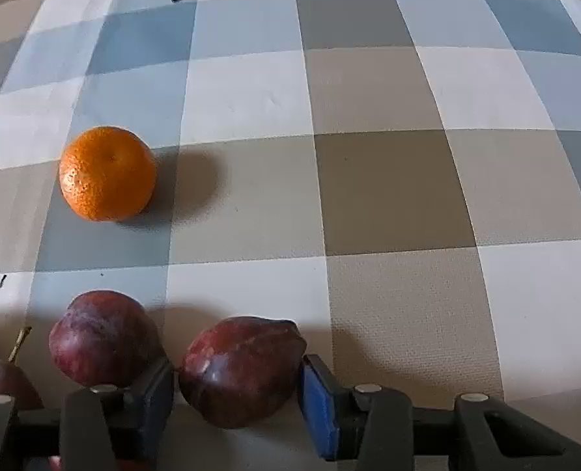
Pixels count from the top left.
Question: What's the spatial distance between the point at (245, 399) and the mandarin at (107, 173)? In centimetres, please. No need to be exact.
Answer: 12 centimeters.

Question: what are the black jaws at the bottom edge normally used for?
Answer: gripping and picking things up

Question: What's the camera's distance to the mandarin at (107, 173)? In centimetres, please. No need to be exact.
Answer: 19 centimeters.

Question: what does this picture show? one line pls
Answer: A close view of a gripper at a dark plum-like fruit on a checked cloth, with more dark fruit and one orange citrus nearby.

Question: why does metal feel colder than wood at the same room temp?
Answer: Metal conducts heat away from your skin faster than wood does.

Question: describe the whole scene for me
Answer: A small orange citrus fruit and some dark reddish-purple plum-like fruits sit on a checked cloth in blue, white and brown. Black gripper jaws come in from the bottom edge, around one of the dark fruits. The right side of the cloth is mostly empty.

